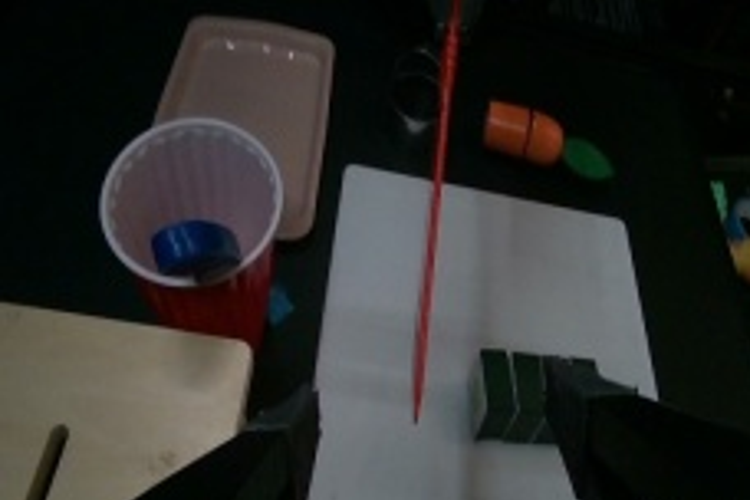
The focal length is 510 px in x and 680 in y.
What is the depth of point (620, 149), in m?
0.519
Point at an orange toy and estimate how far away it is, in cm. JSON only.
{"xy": [527, 129], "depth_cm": 46.5}
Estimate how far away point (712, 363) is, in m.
0.426
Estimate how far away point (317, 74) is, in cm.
48.1
